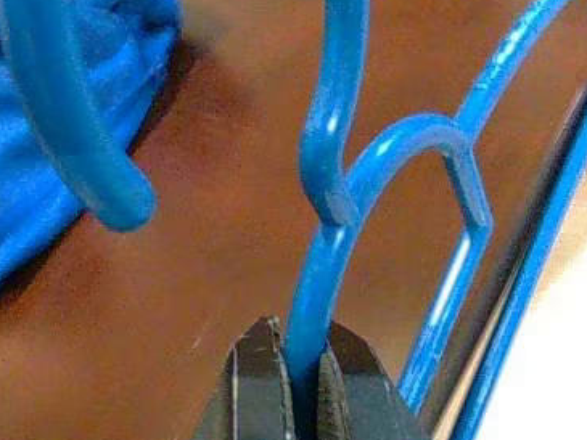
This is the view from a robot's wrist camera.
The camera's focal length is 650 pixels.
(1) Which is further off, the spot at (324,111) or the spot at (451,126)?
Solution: The spot at (451,126).
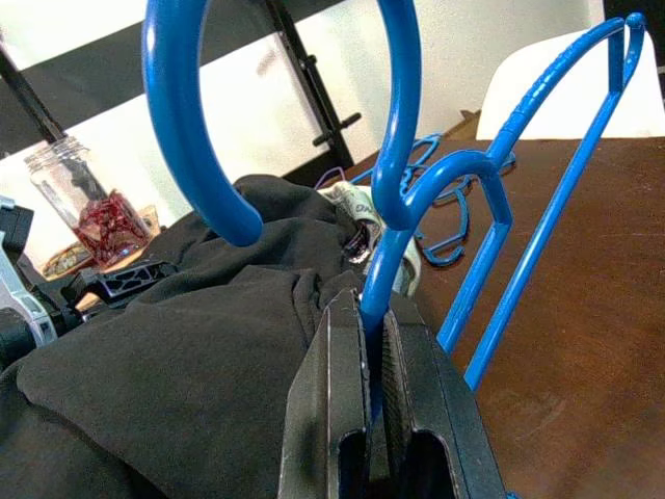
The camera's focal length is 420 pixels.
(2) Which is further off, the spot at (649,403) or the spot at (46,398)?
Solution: The spot at (649,403).
